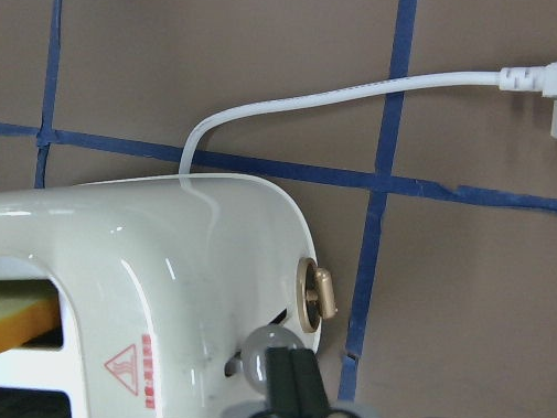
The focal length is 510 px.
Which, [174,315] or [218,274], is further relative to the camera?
[218,274]

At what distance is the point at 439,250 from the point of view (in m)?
0.295

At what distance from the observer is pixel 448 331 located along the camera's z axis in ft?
0.974

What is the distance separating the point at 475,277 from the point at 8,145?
1.101 feet

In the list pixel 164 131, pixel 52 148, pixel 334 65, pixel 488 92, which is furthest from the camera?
pixel 52 148

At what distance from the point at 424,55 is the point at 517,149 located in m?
0.072

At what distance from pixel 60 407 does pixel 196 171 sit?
166 mm

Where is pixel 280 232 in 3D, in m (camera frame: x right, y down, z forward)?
(0.001, 0.012, 0.262)

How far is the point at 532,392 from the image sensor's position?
287 millimetres

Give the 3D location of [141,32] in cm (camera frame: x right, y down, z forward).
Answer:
(-9.2, -11.9, 33.8)

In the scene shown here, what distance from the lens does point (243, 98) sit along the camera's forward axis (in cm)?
32.1

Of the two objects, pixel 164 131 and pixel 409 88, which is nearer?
pixel 409 88

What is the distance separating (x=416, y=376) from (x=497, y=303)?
2.46 inches

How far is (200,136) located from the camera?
32.8 centimetres

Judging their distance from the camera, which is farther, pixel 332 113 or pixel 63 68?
pixel 63 68

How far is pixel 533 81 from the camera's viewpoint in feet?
0.849

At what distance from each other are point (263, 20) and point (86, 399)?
0.773ft

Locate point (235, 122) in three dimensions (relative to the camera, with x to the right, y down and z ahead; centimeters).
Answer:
(-2.7, -5.5, 32.4)

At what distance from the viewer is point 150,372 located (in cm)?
16.6

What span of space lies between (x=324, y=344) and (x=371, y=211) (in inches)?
3.42

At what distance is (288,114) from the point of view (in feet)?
1.028

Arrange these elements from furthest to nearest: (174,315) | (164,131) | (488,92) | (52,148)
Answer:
(52,148), (164,131), (488,92), (174,315)

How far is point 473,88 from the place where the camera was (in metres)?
0.283
